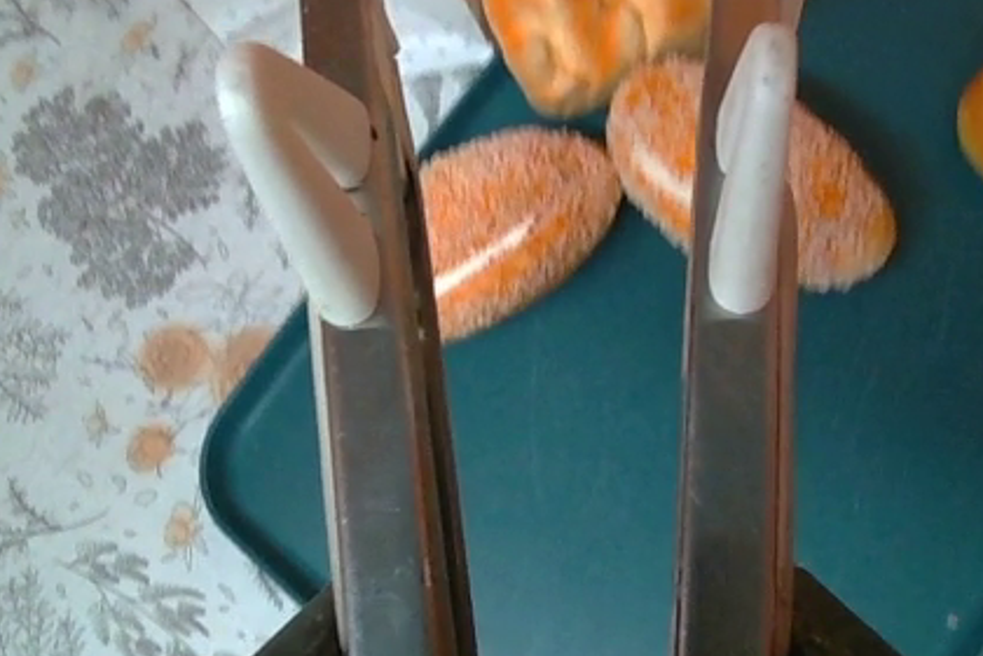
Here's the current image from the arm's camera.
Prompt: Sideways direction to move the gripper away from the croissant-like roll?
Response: Left

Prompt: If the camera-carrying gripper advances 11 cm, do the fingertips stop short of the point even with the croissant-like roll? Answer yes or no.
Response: Yes

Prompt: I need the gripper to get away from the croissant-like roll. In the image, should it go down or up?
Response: Down

